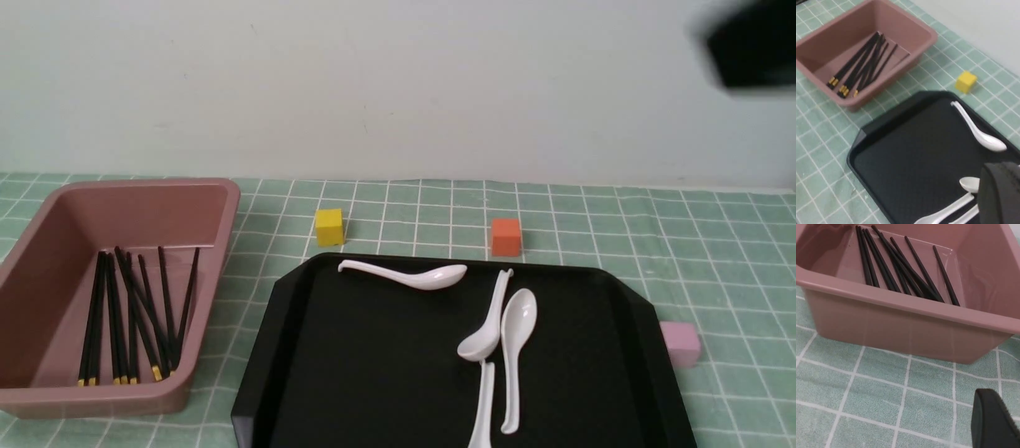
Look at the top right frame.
The tray at x=918, y=149 has a depth from the camera of 60.7 cm.
Between the tray at x=918, y=149 and the spot at x=848, y=116, the distance is 18.4 cm.
Looking at the spot at x=930, y=146 and the spot at x=886, y=51, the one further back is the spot at x=886, y=51.
From the look of it, the spot at x=992, y=144 is 58.9 cm from the camera.
Checking the spot at x=852, y=38 against the spot at x=848, y=116, the farther from the camera turns out to be the spot at x=852, y=38.
The distance from the camera to the spot at x=960, y=174 is 57.8 cm.
